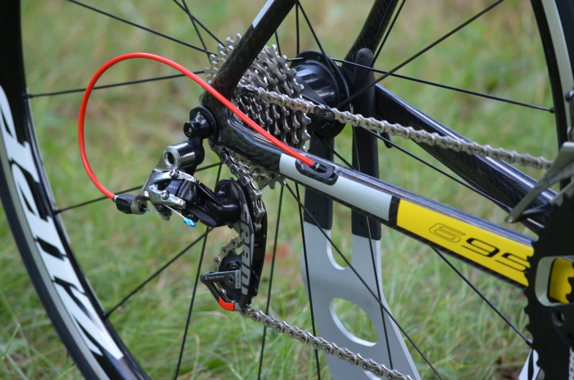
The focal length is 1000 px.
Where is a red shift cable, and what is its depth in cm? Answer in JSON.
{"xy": [191, 77], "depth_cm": 74.8}
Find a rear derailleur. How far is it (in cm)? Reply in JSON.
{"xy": [212, 214], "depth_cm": 74.7}
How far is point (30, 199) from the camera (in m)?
0.953
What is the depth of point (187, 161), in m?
0.756
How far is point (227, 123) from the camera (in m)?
0.750
